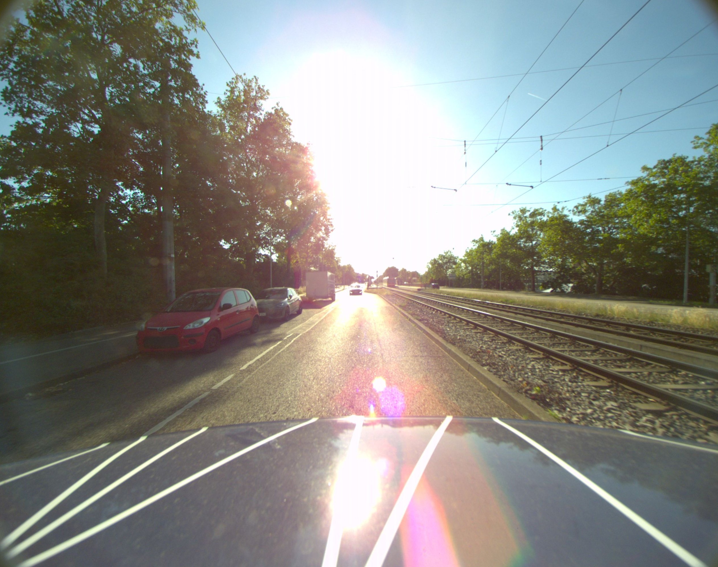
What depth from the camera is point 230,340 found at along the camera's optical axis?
704 cm

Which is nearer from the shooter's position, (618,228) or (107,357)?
(107,357)

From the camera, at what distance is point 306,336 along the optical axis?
332 inches

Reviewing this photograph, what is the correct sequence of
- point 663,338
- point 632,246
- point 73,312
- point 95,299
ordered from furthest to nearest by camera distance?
1. point 632,246
2. point 95,299
3. point 73,312
4. point 663,338

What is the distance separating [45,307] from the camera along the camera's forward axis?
726 cm

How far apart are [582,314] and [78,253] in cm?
1955

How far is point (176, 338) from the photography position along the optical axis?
561cm

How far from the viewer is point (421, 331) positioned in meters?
7.95

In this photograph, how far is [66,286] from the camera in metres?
8.87

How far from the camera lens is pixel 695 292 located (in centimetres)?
2320

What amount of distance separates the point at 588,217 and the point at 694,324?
3056cm

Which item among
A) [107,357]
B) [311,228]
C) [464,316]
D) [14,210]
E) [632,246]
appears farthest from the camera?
[311,228]

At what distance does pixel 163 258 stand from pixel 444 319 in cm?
1330

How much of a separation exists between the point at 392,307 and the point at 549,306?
850 centimetres

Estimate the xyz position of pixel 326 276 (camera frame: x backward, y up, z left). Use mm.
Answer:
(-22486, 565, 2786)

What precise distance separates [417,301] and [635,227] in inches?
810

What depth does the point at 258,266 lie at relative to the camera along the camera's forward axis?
27.6 m

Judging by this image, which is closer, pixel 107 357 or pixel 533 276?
pixel 107 357

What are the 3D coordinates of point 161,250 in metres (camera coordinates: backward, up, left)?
(-12.53, 1.56, 9.43)

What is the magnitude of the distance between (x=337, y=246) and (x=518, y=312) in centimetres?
3591

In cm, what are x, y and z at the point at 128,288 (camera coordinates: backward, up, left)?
(-1010, -19, 885)

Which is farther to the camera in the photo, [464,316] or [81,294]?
[464,316]

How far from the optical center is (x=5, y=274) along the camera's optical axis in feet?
24.4
